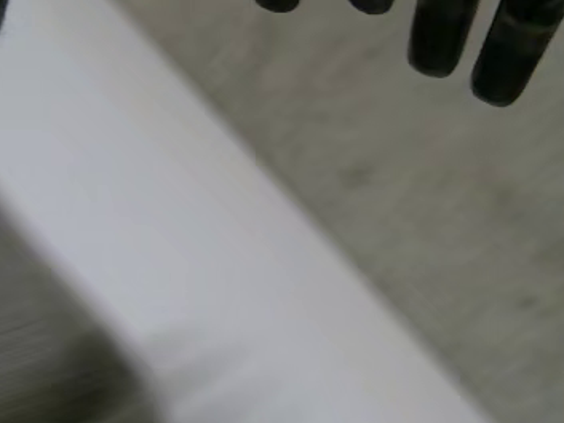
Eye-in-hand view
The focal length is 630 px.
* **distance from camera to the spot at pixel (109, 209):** 45 centimetres
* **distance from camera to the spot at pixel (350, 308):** 59 centimetres
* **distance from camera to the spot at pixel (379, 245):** 65 centimetres
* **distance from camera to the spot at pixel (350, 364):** 52 centimetres
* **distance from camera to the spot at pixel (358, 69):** 65 centimetres
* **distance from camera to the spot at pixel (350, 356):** 53 centimetres
